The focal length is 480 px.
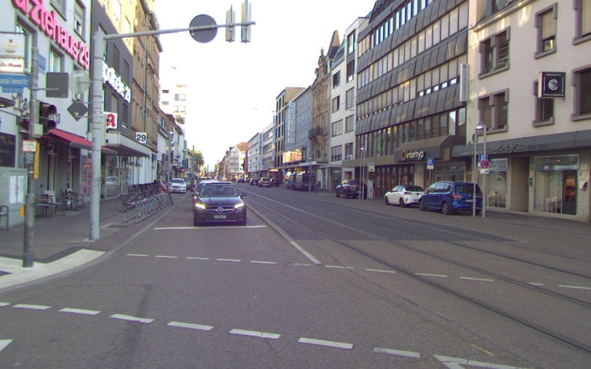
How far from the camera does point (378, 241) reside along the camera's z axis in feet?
40.4

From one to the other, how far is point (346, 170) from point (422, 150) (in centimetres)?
2578

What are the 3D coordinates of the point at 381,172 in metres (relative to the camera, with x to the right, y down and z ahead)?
(8.20, -1.14, 47.37)

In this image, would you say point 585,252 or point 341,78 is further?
point 341,78

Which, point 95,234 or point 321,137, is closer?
point 95,234

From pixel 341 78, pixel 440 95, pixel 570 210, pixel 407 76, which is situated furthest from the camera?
pixel 341 78

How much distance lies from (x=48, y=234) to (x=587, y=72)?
2376 centimetres

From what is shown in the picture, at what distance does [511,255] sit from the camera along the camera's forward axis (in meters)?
10.8

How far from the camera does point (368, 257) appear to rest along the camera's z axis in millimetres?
9831

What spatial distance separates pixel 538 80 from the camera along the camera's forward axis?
24.0 metres

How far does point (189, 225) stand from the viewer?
15.5 metres

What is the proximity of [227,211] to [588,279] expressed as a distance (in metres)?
10.1

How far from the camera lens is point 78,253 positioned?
9.45 meters

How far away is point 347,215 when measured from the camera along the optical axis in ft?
66.8

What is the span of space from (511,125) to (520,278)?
21714mm

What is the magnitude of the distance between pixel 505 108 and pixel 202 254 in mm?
23903

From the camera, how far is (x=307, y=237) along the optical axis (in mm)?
12495

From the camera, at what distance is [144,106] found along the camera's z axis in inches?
1727

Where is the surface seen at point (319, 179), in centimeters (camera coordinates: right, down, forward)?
(340, -66, 7044)

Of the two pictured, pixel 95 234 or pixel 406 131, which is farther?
pixel 406 131

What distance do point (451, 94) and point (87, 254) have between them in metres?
29.7

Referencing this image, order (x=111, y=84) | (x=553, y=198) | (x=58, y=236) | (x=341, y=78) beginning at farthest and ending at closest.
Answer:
(x=341, y=78) → (x=111, y=84) → (x=553, y=198) → (x=58, y=236)

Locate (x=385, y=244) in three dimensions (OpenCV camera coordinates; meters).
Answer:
(2.12, 1.38, 11.75)
